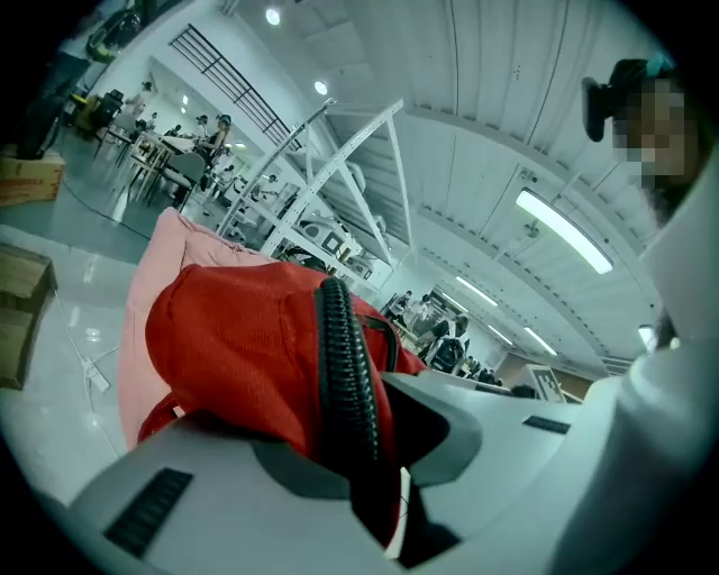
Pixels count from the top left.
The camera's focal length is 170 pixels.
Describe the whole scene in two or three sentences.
A gripper with pale jaws is at a red fabric item with a chunky black zipper, with a pink padded surface behind it. Beyond is a large, bright indoor hall with a white metal frame, tables, chairs and several people. The view is tilted and strongly curved by a wide-angle lens.
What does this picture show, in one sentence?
It shows a close-up of a red fabric item with a black zipper between gripper jaws, in a large workshop-like hall with people in the background.
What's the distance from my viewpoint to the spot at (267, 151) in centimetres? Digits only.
425
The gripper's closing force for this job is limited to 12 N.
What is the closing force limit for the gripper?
12 N
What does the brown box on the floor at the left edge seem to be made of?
It seems to be made of cardboard.
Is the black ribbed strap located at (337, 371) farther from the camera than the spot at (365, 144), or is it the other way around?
spot at (365, 144)
